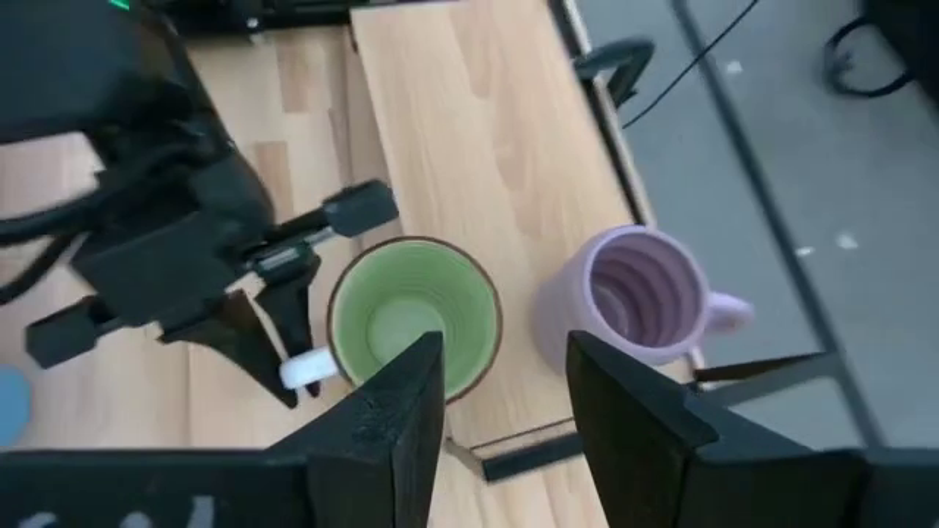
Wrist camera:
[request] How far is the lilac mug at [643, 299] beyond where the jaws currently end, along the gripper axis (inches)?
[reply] 7.8
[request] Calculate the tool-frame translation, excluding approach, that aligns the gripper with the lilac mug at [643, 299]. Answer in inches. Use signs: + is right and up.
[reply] +4.3, -3.1
